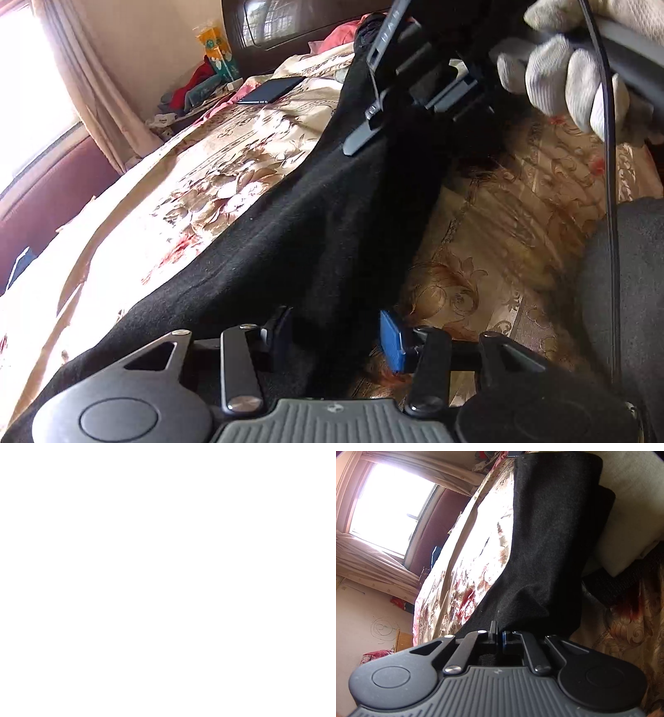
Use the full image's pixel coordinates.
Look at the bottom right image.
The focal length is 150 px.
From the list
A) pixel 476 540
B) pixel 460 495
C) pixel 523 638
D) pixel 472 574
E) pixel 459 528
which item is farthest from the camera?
pixel 460 495

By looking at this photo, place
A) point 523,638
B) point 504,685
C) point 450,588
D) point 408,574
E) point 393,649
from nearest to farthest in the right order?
1. point 504,685
2. point 523,638
3. point 450,588
4. point 393,649
5. point 408,574

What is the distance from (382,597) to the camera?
2.09 meters

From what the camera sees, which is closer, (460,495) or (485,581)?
(485,581)

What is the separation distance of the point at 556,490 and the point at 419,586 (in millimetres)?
2387

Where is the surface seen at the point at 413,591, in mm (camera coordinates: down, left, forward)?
(53, 1322, 2130)

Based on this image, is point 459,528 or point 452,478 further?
point 452,478

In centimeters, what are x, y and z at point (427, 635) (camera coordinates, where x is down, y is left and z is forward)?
(23.2, 34.7, 66.4)

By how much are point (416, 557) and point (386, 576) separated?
612mm

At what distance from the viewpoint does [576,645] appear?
7.1cm

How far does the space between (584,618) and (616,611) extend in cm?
3.6

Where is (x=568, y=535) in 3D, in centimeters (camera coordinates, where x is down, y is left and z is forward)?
(-3.4, -4.5, 8.6)

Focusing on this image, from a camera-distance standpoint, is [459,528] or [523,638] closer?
[523,638]

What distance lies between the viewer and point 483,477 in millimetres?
1497

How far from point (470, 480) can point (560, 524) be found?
1.95m

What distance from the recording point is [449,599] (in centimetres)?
56.0

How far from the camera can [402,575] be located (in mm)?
1999

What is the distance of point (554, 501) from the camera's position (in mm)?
90

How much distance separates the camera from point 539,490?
3.77 inches

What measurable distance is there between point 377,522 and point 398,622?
5.551ft

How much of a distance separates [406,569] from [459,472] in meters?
1.59

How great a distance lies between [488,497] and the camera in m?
0.53

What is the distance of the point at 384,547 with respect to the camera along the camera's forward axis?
1.96 metres
